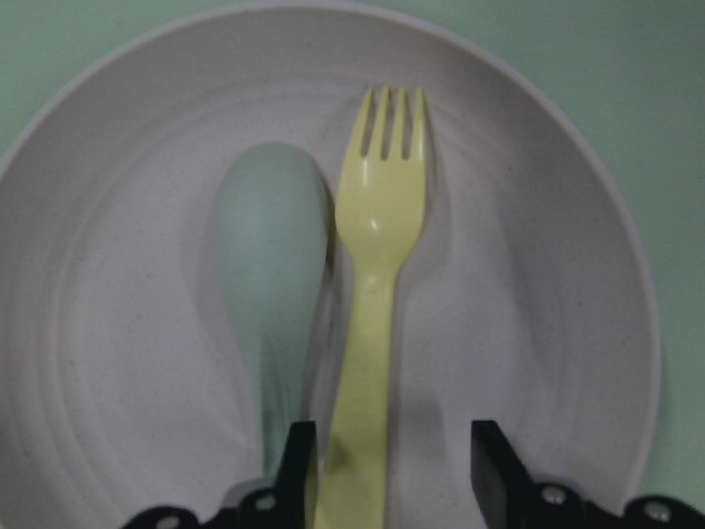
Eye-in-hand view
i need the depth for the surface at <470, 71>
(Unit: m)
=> 0.139 meters
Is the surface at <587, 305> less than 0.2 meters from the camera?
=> Yes
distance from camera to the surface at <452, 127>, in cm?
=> 15.4 centimeters
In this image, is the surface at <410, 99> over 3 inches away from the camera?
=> Yes
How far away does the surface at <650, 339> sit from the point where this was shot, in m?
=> 0.141 meters
